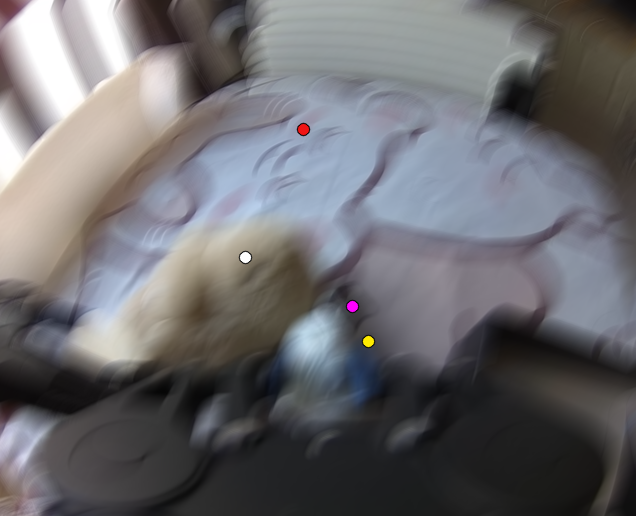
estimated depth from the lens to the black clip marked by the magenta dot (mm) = 228
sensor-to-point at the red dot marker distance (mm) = 360
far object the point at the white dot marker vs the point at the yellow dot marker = point at the yellow dot marker
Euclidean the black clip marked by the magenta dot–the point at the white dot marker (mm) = 97
